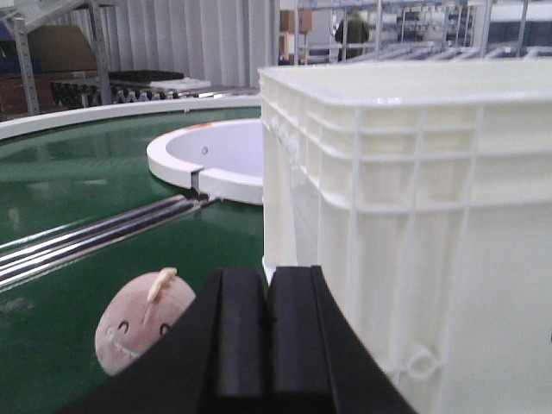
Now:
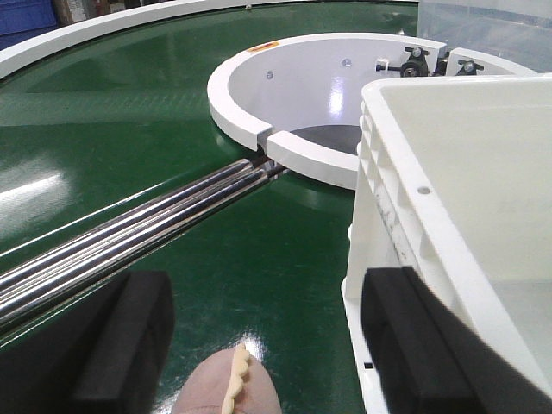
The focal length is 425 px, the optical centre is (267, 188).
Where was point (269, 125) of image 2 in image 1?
[202, 166]
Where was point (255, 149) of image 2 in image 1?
[189, 187]
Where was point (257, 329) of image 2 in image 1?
hidden
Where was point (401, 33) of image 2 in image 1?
hidden
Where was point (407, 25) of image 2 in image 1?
hidden
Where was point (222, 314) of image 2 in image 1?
hidden
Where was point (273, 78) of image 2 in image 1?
[208, 154]
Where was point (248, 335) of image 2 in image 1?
hidden
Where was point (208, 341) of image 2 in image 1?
hidden
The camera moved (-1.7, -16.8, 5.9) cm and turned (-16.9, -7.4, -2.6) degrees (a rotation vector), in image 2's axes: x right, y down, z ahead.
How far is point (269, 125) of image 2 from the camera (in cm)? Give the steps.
Match in image 1: (202, 166)
Lens distortion: small
Without the rotation = (202, 166) rotated by (16.9, 7.4, 2.6) degrees = (260, 33)
Parallax in y = 33 - 125 = -92 px
Pixels from centre = 33 - 188 = -155 px
Depth = (focal length · move down - pixels from centre · move ahead) / parallax = (425 · (-16.8) - (-155) · 5.9) / (-92) = (-7140 - (-914.5)) / (-92) = -6225.5 / (-92) = 67.7 cm
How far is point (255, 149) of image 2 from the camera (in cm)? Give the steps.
Match in image 1: (189, 187)
Lens distortion: small
Without the rotation = (189, 187) rotated by (16.9, 7.4, 2.6) degrees = (246, 56)
Parallax in y = 56 - 149 = -93 px
Pixels from centre = 56 - 188 = -132 px
Depth = (focal length · move down - pixels from centre · move ahead) / parallax = (425 · (-16.8) - (-132) · 5.9) / (-93) = (-7140 - (-778.8)) / (-93) = -6361.2 / (-93) = 68.4 cm
